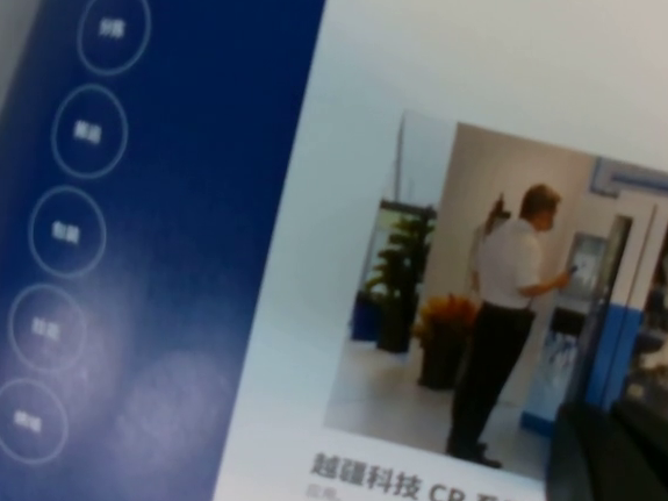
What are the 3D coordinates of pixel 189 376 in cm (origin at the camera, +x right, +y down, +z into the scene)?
(-2.7, 2.4, 13.2)

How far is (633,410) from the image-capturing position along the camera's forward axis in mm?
112

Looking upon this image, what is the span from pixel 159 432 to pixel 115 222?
4.1 centimetres

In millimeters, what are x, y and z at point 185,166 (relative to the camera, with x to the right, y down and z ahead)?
(-28, -16, 132)

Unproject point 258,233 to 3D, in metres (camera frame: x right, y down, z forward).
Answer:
(-0.014, -0.003, 0.130)

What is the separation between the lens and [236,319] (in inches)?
5.14

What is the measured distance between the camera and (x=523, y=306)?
128mm

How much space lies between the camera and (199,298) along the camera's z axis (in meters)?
0.131

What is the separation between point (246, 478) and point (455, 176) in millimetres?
68

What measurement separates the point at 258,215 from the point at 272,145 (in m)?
0.013

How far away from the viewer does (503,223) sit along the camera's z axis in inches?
5.03

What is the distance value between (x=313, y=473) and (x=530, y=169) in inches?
2.67

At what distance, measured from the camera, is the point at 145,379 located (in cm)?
13.3

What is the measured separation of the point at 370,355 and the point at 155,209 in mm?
49

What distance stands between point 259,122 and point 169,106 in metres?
0.018

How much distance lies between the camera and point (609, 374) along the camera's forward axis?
12.7 centimetres

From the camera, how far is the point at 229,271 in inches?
5.15

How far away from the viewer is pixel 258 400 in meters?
0.130
